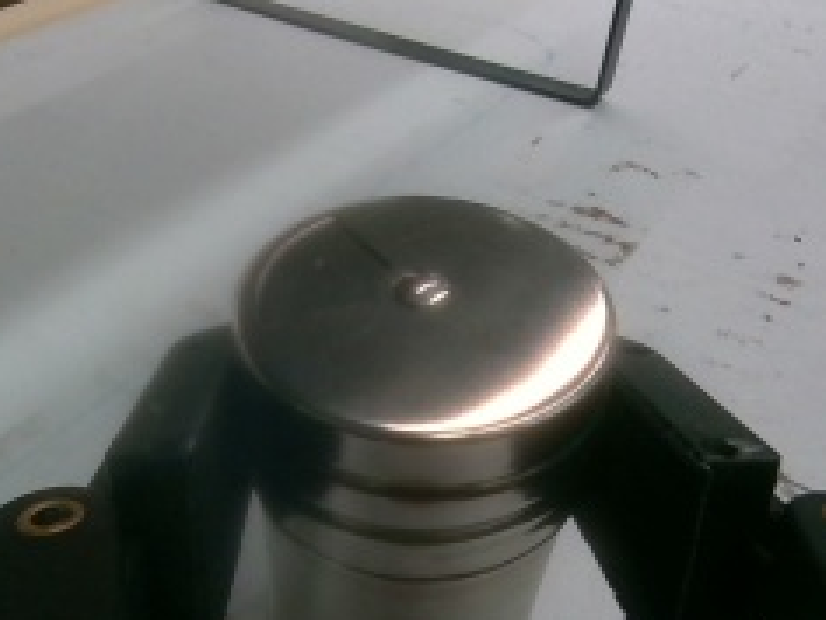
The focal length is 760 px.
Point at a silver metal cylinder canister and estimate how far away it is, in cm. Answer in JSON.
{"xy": [428, 320], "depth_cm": 8.0}
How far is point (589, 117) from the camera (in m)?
0.28
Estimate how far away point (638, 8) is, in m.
0.35
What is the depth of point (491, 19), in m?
0.34
